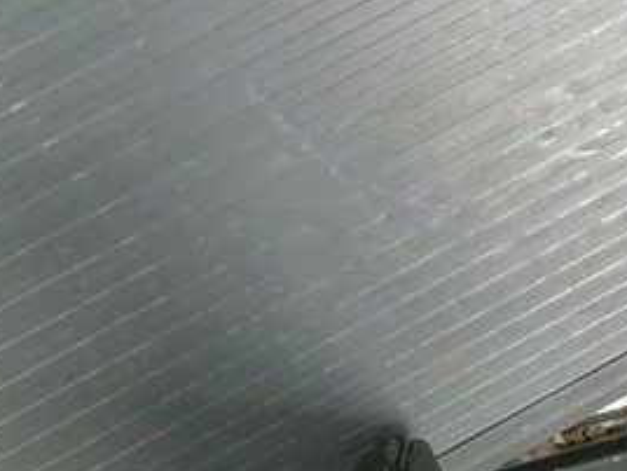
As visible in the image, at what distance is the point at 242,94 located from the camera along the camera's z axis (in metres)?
0.104

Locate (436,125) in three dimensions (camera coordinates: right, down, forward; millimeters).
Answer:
(15, -13, 113)

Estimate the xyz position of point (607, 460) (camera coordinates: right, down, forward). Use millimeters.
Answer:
(117, 89, 347)

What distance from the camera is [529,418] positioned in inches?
5.95

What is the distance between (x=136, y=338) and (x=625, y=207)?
7.0 centimetres

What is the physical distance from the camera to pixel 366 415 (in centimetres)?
14.0

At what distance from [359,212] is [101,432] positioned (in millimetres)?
47

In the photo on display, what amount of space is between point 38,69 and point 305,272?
0.133 ft

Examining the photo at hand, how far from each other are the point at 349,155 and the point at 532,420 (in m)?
0.066

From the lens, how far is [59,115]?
0.101 m

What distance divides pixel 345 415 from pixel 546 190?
1.80 inches

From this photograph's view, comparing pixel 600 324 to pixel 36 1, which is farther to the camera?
pixel 600 324

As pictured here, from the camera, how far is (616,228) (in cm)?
13.1

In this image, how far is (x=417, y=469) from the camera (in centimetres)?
12.5

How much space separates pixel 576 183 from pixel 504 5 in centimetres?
3.0

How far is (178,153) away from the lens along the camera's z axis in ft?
0.350

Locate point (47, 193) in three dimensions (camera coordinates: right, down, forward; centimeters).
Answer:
(-2.8, -0.4, 10.6)

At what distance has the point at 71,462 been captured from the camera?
129 mm

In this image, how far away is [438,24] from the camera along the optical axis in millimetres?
105
